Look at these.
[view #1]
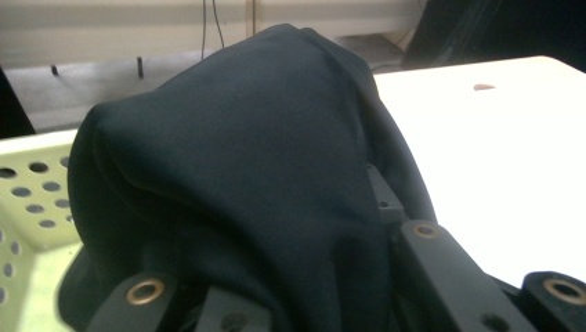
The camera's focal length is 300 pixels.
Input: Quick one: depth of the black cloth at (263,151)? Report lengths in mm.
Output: 72 millimeters
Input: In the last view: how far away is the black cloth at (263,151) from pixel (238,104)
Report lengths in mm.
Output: 15 millimeters
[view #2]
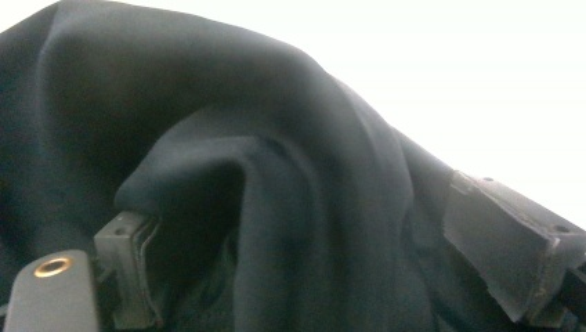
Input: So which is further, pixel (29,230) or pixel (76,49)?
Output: pixel (29,230)
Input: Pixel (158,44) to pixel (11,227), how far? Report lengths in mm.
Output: 99 millimeters
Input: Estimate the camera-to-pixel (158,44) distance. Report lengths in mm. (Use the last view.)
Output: 89 millimeters
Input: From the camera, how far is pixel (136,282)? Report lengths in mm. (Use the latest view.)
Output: 70 millimeters
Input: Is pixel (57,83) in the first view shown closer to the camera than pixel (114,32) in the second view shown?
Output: no
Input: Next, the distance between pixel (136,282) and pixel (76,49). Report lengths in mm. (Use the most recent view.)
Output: 73 millimeters
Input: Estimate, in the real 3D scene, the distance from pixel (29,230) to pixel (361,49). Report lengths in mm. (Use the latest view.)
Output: 204 millimeters
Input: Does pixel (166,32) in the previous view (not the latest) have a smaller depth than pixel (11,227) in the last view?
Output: no
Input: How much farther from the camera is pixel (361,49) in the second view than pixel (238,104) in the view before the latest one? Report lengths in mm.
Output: 128 millimeters
